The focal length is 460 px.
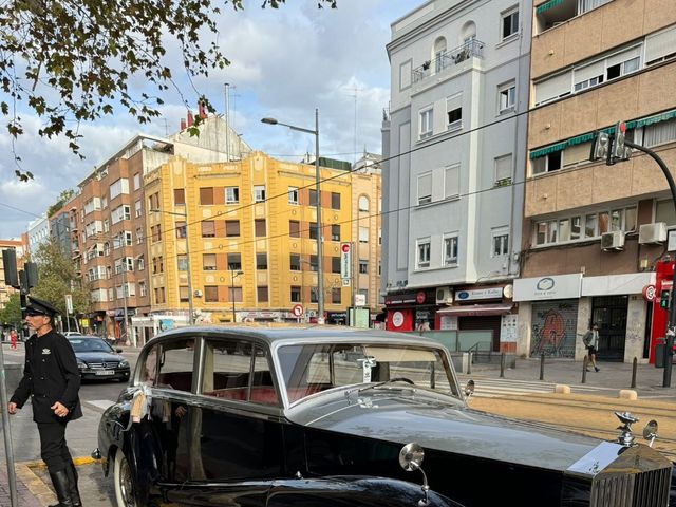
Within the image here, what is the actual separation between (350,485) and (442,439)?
47 centimetres

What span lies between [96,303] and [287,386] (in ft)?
183

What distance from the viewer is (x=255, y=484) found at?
8.60 feet

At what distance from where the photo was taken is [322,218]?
4184cm

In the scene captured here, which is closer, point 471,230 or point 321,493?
point 321,493

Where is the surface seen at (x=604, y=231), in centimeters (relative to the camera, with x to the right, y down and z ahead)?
(965, -78, 1680)

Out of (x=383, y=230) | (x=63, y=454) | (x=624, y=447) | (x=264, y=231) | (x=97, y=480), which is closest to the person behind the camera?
(x=624, y=447)

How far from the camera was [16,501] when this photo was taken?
3627mm

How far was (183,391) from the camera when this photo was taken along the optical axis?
132 inches

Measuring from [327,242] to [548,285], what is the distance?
2654 centimetres

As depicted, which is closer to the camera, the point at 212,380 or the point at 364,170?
the point at 212,380

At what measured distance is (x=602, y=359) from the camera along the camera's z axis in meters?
17.0

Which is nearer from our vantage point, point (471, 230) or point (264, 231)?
point (471, 230)

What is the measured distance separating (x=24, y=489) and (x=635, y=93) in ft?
61.4

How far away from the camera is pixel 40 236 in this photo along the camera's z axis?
244 feet

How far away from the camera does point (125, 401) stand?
13.4 feet

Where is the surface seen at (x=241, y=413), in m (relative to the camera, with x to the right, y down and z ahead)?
(-0.59, 0.97, 2.81)

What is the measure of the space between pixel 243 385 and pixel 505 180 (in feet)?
62.8

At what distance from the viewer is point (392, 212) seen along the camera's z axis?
84.0 feet

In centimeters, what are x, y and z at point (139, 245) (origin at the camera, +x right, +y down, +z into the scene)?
(-1852, -74, 4341)

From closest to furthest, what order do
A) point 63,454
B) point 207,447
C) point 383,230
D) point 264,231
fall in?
point 207,447, point 63,454, point 383,230, point 264,231

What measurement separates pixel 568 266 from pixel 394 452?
57.8ft

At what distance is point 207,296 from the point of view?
39.6 metres
